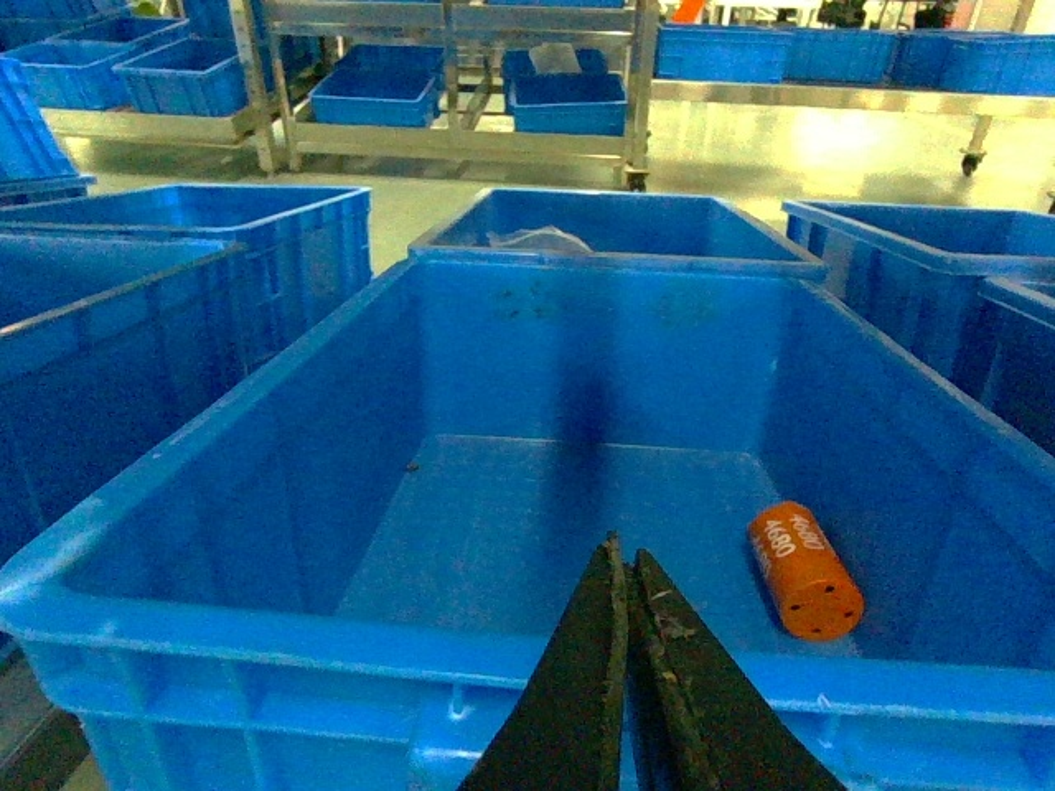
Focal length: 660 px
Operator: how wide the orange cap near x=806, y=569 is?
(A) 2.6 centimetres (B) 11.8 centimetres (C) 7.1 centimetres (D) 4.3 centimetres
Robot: (D) 4.3 centimetres
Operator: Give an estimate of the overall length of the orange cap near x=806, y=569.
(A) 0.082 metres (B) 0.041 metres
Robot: (A) 0.082 metres
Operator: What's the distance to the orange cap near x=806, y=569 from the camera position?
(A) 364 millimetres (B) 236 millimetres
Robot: (A) 364 millimetres
